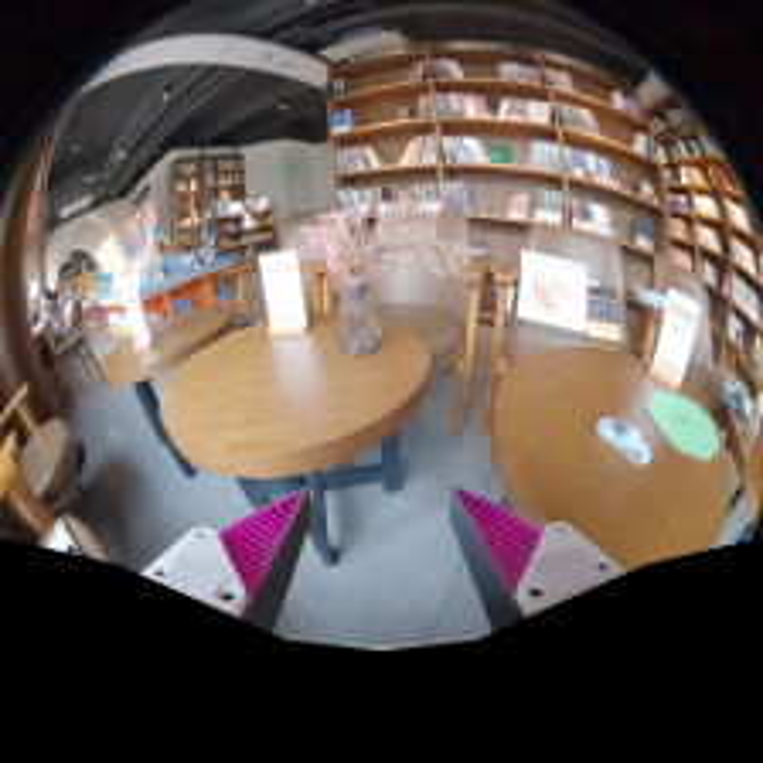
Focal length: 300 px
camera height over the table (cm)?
27.5 cm.

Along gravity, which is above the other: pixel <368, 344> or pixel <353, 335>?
Pixel <353, 335>.

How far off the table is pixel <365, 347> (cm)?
1.7 cm.

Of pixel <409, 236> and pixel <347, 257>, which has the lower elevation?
Pixel <347, 257>.

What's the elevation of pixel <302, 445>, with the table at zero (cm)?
0.0 cm.

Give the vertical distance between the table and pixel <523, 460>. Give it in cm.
0.0 cm.

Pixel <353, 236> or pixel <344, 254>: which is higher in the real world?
Pixel <353, 236>.

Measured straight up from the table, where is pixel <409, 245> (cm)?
21.5 cm.

